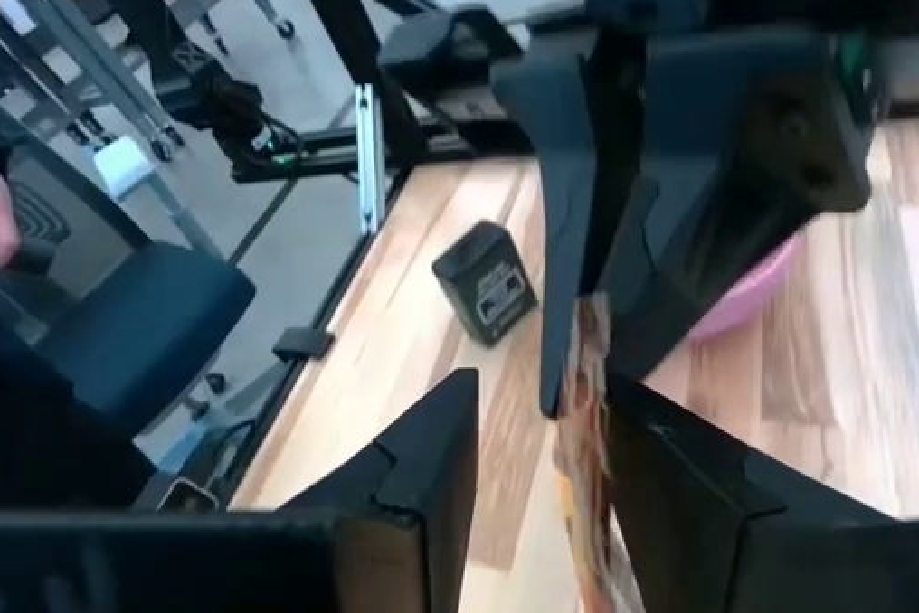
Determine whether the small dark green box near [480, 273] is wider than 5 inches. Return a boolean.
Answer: False
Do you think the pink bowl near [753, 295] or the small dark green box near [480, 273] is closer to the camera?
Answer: pink bowl
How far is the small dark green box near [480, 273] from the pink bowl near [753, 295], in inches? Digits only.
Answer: 7.0
